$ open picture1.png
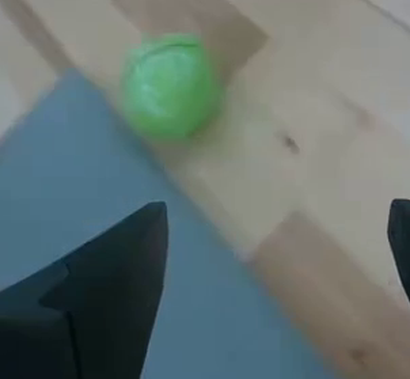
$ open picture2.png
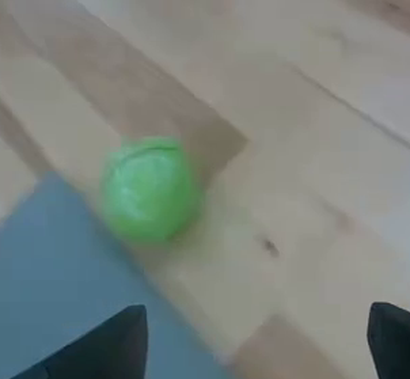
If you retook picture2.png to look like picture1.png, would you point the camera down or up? Down
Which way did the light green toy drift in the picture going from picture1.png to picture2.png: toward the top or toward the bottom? Toward the bottom
